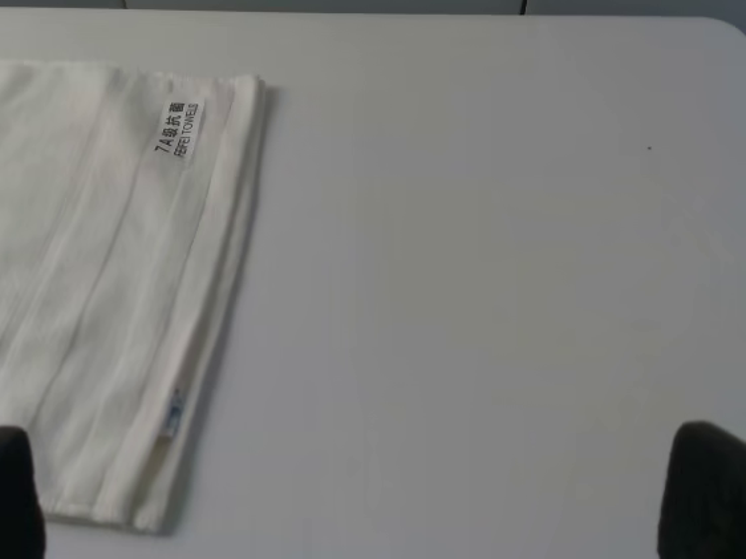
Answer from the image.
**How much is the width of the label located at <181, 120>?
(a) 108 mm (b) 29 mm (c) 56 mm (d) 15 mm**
b

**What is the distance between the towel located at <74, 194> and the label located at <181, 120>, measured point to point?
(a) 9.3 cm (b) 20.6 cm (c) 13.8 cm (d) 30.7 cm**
a

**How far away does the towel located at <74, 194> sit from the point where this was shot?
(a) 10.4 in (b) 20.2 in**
b

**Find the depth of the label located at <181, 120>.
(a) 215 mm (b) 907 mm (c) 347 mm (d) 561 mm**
d

